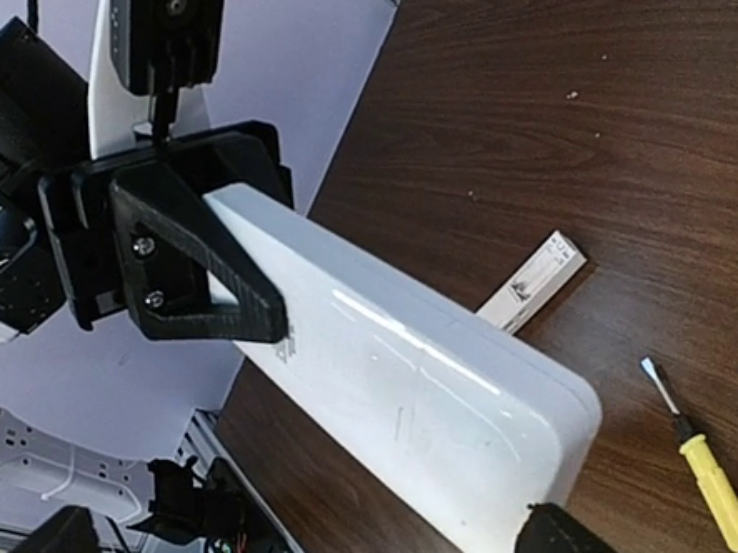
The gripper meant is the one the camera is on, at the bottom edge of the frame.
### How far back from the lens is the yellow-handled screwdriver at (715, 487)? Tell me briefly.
That's 0.255 m.

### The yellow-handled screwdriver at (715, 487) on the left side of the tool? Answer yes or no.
No

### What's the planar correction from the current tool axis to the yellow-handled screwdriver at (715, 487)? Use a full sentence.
The gripper should go 0.250 m to the right and 0.151 m down.

